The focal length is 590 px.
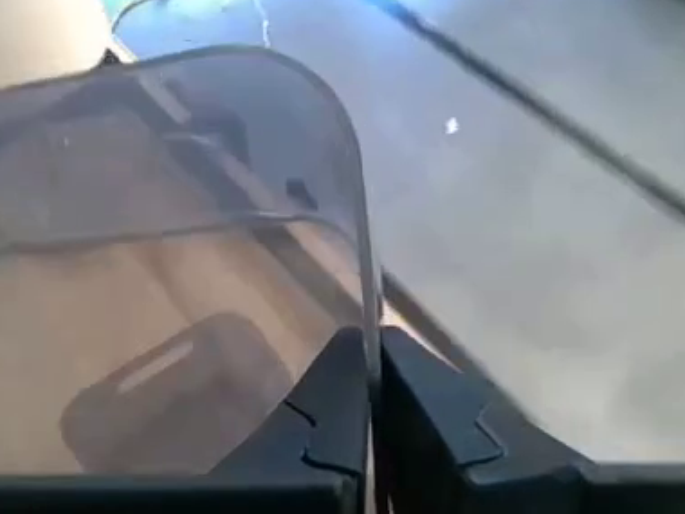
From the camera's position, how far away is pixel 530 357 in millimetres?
1393

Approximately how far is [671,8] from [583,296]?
1.43 metres

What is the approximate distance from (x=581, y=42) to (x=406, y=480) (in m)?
2.31

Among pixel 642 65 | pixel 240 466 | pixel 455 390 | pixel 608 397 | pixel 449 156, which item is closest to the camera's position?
pixel 240 466

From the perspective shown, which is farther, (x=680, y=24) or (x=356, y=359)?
(x=680, y=24)

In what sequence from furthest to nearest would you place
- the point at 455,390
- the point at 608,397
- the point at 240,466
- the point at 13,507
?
the point at 608,397, the point at 455,390, the point at 240,466, the point at 13,507

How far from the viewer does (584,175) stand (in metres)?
1.74

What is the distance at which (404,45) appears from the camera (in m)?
1.98

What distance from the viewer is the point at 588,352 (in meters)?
1.43

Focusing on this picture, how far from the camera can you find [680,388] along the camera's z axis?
140.5cm

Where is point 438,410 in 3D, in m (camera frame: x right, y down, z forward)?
(0.012, 0.019, 0.072)

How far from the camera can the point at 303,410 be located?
71 mm

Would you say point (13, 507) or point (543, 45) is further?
point (543, 45)

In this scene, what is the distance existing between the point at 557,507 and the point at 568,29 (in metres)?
2.38

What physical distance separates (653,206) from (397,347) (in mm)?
1837

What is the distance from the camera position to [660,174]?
1784mm

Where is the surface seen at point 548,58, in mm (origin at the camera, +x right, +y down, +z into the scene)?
(700, -676, 2018)

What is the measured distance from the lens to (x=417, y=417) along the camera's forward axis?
0.244 ft

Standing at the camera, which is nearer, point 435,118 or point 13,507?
point 13,507

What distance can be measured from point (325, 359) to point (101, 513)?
0.183 feet

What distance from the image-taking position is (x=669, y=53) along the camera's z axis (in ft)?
6.89

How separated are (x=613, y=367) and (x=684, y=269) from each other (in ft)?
1.29

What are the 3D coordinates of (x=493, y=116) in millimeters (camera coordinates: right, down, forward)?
(465, -438, 1840)
